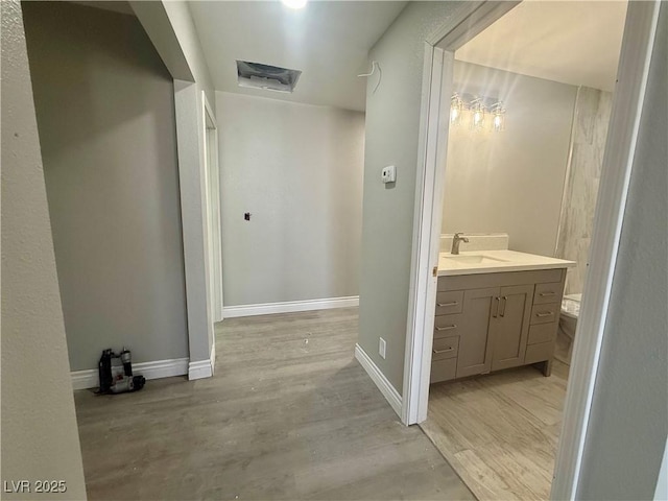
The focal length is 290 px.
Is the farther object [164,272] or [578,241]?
[578,241]

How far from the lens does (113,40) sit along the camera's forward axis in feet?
5.70

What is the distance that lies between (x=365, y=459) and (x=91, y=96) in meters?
2.56

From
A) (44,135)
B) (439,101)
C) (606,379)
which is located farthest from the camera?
(44,135)

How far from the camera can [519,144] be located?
2.53m

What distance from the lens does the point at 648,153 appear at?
0.66 meters

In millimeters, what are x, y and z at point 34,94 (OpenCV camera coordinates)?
(-1720, -897, 1684)

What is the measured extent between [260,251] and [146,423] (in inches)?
72.9

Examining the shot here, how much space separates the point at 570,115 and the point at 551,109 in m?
0.20

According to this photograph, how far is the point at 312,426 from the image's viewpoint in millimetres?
1686

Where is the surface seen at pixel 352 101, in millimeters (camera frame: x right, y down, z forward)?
(186, -1517, 2986)

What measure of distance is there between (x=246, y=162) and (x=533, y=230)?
2843 mm

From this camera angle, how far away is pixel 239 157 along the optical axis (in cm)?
299

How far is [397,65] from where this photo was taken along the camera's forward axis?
5.63 ft

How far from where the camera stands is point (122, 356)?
1953 mm

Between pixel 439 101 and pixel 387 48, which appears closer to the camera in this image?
pixel 439 101

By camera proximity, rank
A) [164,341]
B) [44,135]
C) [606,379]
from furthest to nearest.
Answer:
1. [164,341]
2. [44,135]
3. [606,379]

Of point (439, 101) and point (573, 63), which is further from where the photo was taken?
point (573, 63)

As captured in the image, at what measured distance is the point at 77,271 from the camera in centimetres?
188

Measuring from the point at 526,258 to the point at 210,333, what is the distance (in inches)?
97.8

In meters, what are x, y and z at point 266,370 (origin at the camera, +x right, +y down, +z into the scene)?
(-0.52, 0.92, 2.24)

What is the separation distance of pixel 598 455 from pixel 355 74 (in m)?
2.58

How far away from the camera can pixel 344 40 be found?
1.89 m
